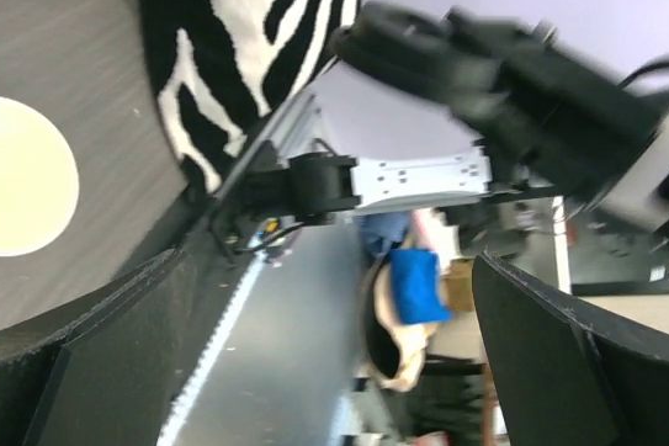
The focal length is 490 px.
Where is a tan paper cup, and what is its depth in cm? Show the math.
Position in the image: (11, 164)
Opposite edges: (12, 100), (12, 255)
Size in the image = 255 - 100 = 155 px
True size ≈ 8.8 cm
Distance = focal length * true size / size in the image = 490 * 8.8 / 155 = 27.8 cm
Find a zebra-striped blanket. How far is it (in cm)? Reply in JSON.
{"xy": [238, 25], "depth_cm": 50.3}
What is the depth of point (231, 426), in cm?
56.0
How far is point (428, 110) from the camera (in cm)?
86.5
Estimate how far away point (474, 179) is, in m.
0.61
